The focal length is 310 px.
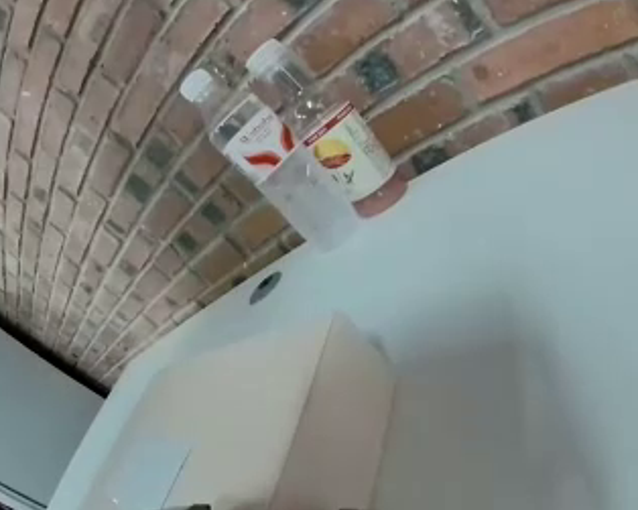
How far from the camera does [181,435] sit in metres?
0.12

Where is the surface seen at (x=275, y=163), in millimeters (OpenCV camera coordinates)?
(-40, -90, 307)

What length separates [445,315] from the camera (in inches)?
7.23

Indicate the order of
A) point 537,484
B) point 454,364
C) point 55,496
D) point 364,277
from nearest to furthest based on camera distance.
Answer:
point 537,484, point 454,364, point 364,277, point 55,496

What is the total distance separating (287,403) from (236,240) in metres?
0.41

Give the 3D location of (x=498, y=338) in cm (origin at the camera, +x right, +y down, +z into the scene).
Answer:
(9.5, 3.8, 14.9)

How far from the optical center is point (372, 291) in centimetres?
25.2

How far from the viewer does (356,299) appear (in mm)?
259

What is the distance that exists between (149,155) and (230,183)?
13.1 cm

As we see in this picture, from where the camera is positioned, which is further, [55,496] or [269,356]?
[55,496]

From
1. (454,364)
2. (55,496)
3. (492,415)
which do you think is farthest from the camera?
(55,496)

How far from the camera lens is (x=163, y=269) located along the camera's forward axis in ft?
1.83

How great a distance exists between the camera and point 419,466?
0.391 ft

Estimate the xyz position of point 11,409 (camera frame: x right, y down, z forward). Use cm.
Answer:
(-111.1, 46.8, 67.6)

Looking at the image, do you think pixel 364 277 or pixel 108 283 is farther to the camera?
pixel 108 283

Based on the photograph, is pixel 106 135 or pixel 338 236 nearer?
pixel 338 236

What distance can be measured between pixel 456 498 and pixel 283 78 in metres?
0.35

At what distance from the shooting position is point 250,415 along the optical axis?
11.0cm

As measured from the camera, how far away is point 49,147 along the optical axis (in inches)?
16.79

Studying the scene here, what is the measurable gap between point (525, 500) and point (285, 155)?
12.29 inches

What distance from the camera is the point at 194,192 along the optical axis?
451 millimetres

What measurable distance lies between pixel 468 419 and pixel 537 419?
3.1 cm

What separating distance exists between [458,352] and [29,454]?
135.0cm
